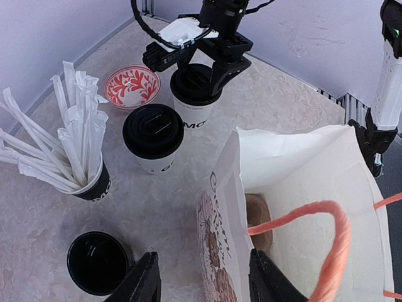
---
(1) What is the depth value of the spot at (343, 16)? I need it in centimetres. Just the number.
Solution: 41.7
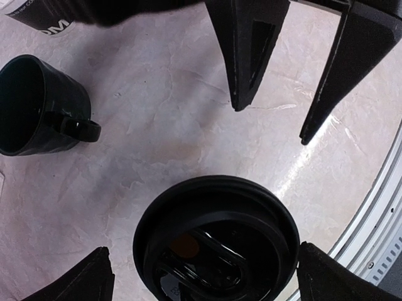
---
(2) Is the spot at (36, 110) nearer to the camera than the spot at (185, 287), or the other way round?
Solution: spot at (185, 287)
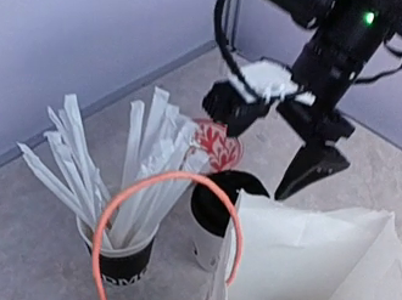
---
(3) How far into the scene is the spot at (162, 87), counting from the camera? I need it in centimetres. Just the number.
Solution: 78.9
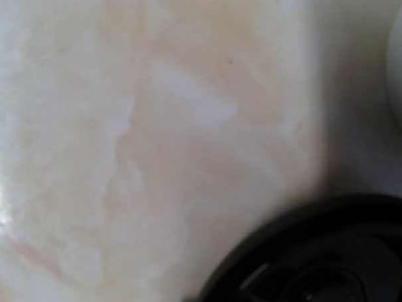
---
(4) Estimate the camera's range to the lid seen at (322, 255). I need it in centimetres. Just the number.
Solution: 9.1
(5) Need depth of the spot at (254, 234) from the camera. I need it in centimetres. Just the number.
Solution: 9.6
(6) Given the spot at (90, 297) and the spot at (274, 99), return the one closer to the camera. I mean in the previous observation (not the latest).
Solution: spot at (274, 99)
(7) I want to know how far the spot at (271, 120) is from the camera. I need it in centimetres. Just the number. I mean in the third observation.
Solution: 75.4
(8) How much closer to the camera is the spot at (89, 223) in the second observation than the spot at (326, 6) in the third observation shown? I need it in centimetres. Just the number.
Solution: 12.7
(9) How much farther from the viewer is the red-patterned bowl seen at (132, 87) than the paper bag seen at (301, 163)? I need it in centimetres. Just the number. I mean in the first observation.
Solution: 23.1
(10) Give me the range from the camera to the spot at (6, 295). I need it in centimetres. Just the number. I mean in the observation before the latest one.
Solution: 46.5
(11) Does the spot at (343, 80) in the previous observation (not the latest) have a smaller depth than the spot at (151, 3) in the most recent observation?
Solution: no
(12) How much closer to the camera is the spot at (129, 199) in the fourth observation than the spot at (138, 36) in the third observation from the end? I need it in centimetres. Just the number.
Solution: 12.9
